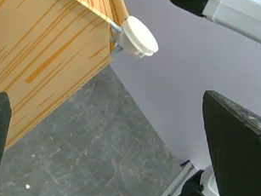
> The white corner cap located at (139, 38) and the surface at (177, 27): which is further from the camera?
the surface at (177, 27)
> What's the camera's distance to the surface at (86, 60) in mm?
270 mm
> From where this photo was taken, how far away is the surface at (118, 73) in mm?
977 mm
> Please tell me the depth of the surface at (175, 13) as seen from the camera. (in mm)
881 mm
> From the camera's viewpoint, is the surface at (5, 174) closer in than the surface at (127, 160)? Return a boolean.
true
